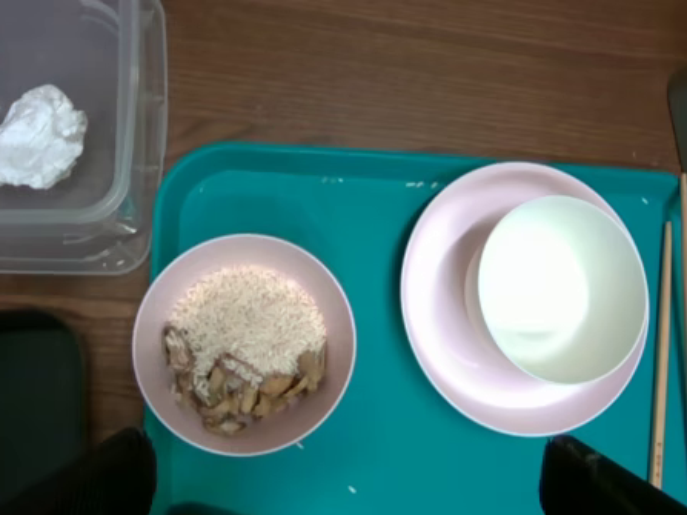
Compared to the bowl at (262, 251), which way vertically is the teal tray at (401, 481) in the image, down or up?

Down.

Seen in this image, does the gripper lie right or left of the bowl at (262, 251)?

Right.

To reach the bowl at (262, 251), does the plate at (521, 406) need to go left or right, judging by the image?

Left.

